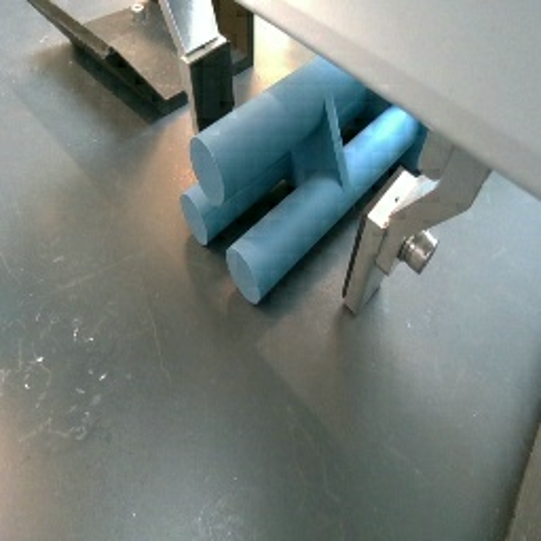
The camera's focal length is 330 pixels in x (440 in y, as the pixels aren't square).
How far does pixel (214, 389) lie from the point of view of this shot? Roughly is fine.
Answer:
Approximately 4 in.
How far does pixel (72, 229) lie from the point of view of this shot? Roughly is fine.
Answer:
Approximately 6 in.
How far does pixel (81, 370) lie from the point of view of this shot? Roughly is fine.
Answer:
Approximately 4 in.
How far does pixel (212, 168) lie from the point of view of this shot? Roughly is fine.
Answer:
Approximately 4 in.
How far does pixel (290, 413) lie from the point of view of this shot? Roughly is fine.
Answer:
Approximately 4 in.
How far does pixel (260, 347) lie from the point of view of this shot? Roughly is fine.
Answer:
Approximately 5 in.
